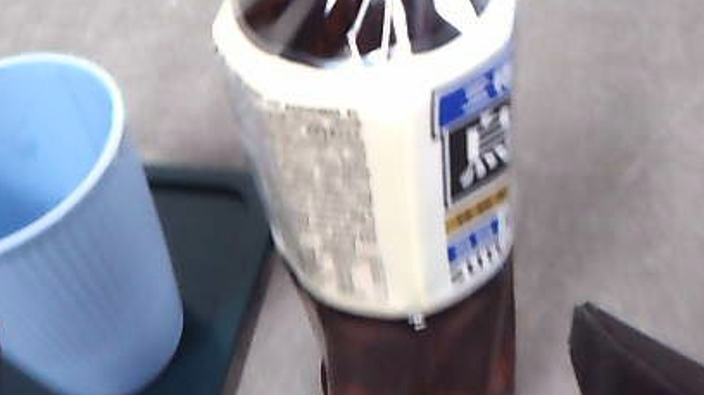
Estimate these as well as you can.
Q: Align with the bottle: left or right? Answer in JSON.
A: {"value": "right"}
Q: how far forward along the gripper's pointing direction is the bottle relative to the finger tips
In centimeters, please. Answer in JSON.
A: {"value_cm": 3.2}
